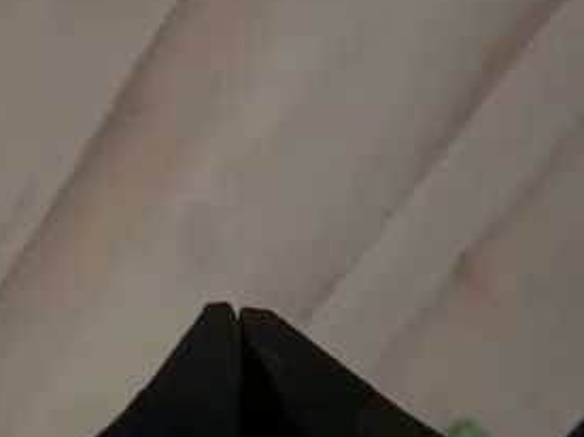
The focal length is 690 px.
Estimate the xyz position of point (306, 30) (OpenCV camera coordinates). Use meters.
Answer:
(0.005, -0.076, 0.282)

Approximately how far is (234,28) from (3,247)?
5.25 inches

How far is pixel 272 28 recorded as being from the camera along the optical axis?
27.7 cm

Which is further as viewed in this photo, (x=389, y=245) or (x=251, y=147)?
(x=389, y=245)

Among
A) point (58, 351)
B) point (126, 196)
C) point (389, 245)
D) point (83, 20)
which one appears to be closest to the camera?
point (83, 20)

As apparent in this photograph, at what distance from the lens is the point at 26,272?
0.29 m

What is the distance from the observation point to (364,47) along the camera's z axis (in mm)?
293

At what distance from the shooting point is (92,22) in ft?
0.83

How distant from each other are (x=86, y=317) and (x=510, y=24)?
0.23m

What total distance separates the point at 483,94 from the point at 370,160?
0.186ft

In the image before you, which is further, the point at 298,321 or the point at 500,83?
the point at 298,321

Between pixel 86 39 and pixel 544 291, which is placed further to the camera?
pixel 544 291

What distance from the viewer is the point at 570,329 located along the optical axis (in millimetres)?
403

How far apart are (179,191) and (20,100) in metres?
0.08

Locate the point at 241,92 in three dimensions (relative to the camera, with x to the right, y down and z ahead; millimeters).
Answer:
(-22, -52, 284)

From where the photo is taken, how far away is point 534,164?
0.34m

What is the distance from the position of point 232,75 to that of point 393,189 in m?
0.10

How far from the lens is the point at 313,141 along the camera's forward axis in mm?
304

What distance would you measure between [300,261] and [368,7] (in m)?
0.12

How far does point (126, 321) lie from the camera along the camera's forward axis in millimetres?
314

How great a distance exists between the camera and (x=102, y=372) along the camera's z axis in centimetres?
32.3

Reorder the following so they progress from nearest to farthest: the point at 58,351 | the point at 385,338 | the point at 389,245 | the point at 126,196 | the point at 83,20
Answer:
the point at 83,20, the point at 126,196, the point at 58,351, the point at 389,245, the point at 385,338

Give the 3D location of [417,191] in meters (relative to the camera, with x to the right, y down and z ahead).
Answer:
(0.056, -0.012, 0.332)
